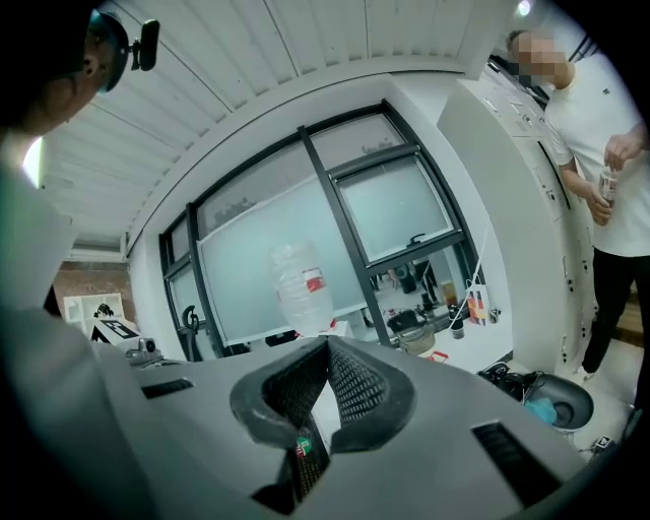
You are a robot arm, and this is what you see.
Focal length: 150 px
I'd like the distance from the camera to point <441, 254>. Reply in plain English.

I'd estimate 4.0 ft.

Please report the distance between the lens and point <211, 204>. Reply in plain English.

5.2 ft.

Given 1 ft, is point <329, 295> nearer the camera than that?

No

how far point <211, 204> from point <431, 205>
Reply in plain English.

7.7 ft or so.

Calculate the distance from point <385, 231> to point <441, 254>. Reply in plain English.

It comes to 2.0 ft.

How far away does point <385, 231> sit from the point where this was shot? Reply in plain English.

Maybe 3.9 ft.

